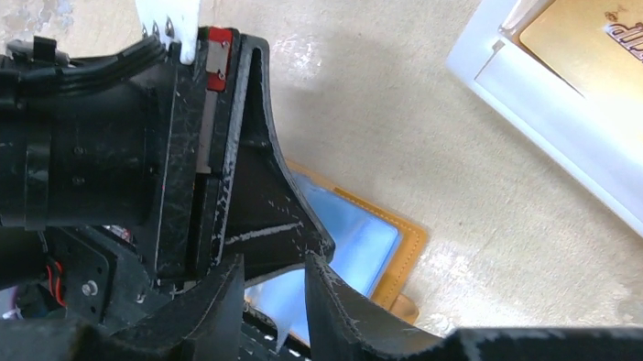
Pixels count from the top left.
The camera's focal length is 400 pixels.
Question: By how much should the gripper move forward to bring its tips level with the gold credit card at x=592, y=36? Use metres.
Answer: 0.082

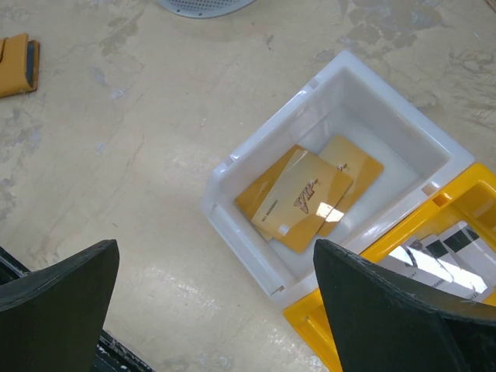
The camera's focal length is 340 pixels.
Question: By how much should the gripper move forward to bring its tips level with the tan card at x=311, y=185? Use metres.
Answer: 0.139

